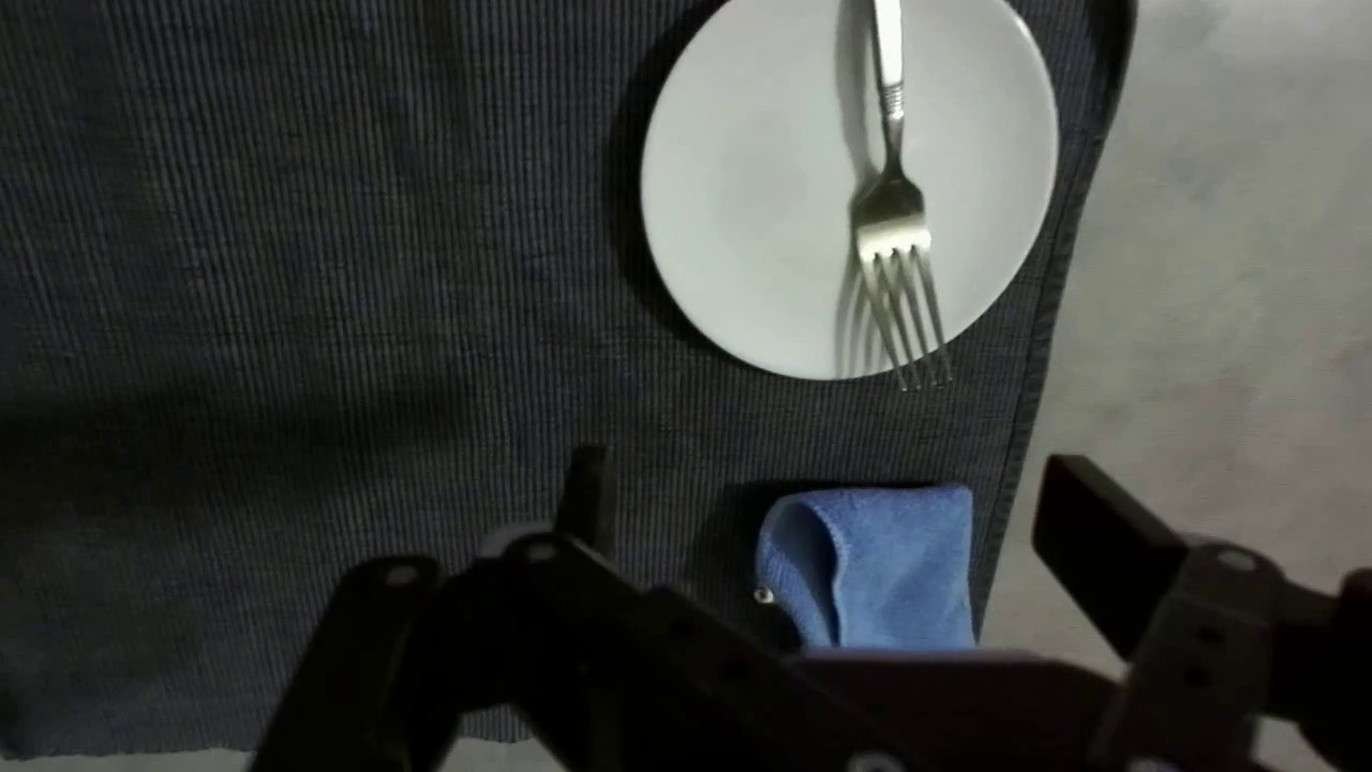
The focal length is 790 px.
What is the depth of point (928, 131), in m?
0.254
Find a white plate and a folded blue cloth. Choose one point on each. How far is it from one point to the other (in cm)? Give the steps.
White plate: at (749, 192), depth ≈ 26.0 cm
Folded blue cloth: at (911, 569), depth ≈ 30.4 cm
Gap in the image plane ≈ 15.0 cm
Depth gap = 30.4 − 26.0 = 4.4 cm
Total distance = √(gap in the image plane² + depth gap²) = √(15.0² + 4.4²) = 15.6 cm
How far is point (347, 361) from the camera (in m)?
0.277
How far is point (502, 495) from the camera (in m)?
0.309
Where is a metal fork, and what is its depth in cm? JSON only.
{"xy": [893, 205], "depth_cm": 26.1}
